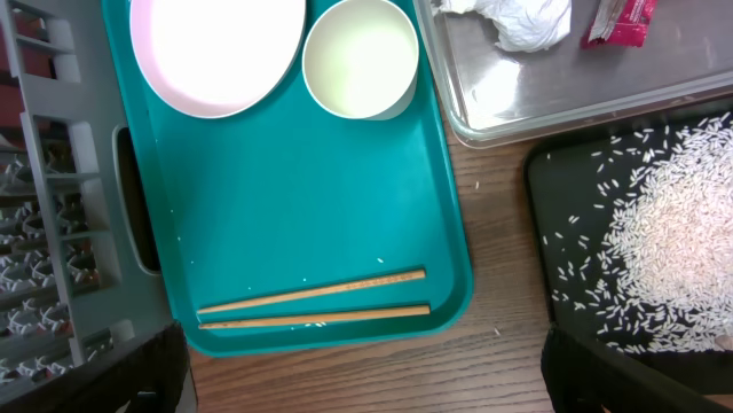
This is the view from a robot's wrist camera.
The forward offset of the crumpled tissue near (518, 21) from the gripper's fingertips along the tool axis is 208 mm.
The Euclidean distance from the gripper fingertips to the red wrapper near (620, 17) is 258 mm.
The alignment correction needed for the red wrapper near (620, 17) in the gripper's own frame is 159 mm right and 82 mm up.
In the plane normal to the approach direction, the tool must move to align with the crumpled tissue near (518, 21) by 103 mm right and 80 mm up.
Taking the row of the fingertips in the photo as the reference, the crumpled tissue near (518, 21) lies above it.
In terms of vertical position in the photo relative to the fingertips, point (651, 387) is further down.
